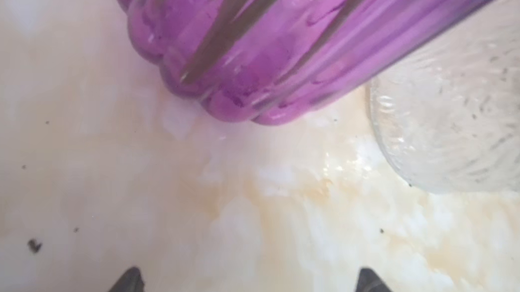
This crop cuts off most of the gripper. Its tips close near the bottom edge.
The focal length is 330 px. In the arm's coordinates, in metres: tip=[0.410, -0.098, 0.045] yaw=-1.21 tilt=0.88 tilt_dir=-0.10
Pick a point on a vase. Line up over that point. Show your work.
Vase: at (267, 19)
Where the gripper would land: (197, 270)
Offset right in the image ≈ -0.006 m (as if seen from straight overhead; perspective puts the point's pixel right of the landing spot)
Offset up in the image ≈ 0.067 m
Image right, in the arm's axes = (cos(yaw), sin(yaw)) = (cos(-1.21), sin(-1.21)) = (0.353, -0.936)
Image up, in the arm's axes = (-sin(yaw), cos(yaw)) = (0.936, 0.353)
Move = offset right × image right + offset up × image up = -0.006 × (0.353, -0.936) + 0.067 × (0.936, 0.353) = (0.061, 0.029) m
New position = tip + move = (0.410, -0.098) + (0.061, 0.029) = (0.471, -0.069) m
Distance to move = √(0.061² + 0.029²) = 0.068 m
Lined up to begin with (within 0.02 m)? 0.068 ≥ 0.02, so no
